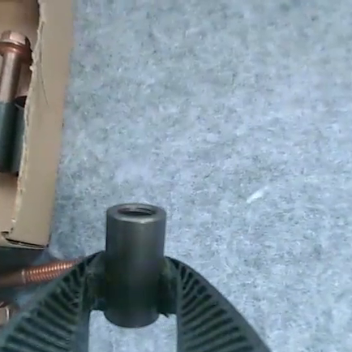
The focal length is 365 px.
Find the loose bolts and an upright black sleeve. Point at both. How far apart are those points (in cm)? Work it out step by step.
Loose bolts: at (7, 280), depth ≈ 18.1 cm
Upright black sleeve: at (135, 243), depth ≈ 10.6 cm
Offset in the image plane ≈ 7.3 cm
Depth offset = 18.1 - 10.6 = 7.5 cm
Distance = sqrt(offset in the image plane^2 + depth offset^2) = sqrt(7.3^2 + 7.5^2) = 10.5 cm
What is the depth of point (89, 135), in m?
0.202
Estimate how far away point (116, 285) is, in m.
0.112
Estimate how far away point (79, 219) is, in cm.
19.2
